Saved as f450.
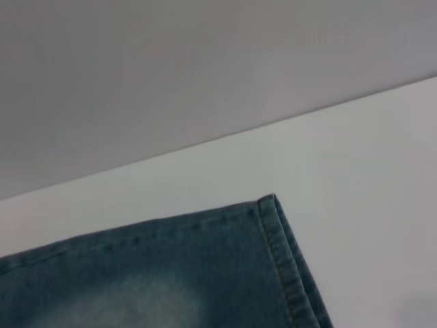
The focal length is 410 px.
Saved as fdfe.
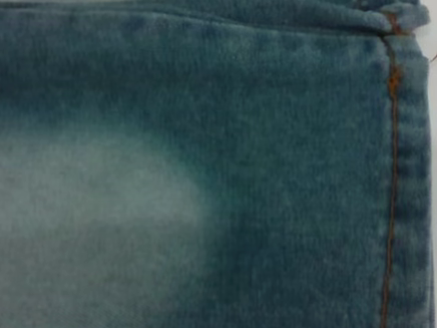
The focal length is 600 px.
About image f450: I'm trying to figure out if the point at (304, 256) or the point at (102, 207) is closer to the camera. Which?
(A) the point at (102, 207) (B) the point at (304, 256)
B
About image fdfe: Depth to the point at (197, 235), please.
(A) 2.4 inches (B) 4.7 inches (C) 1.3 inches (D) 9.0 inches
D
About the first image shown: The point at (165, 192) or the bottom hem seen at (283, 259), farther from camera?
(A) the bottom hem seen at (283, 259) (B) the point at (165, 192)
B
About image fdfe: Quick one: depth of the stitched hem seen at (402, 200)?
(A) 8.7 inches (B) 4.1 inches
A
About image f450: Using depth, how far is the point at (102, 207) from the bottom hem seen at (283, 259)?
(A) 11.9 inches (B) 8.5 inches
B
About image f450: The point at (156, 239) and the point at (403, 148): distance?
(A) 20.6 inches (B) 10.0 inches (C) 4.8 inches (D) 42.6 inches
B
